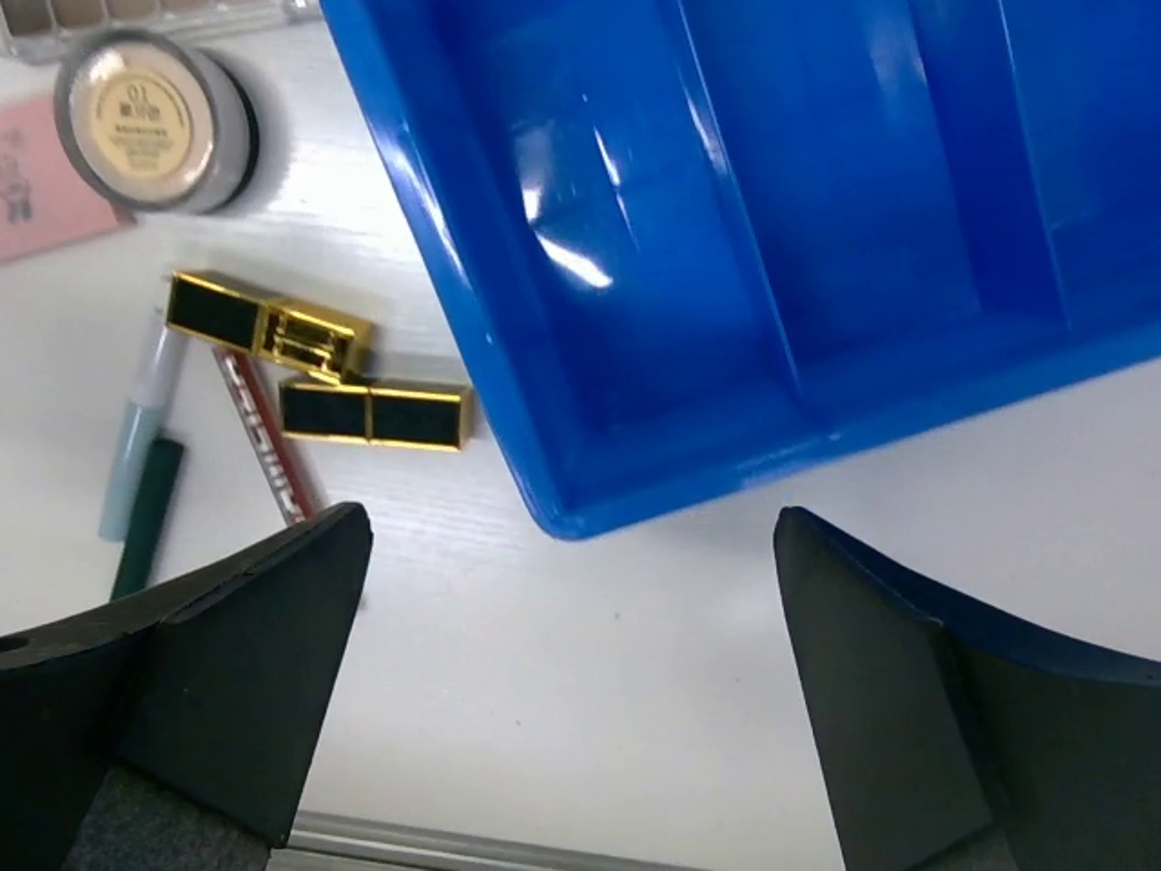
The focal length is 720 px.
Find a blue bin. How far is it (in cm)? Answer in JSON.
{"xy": [744, 244], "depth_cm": 26.0}
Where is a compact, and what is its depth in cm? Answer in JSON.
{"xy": [155, 122], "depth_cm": 25.3}
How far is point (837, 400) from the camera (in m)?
0.229
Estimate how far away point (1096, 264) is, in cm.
26.3
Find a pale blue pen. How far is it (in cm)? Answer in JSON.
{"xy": [164, 349], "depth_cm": 29.9}
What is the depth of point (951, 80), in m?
0.235
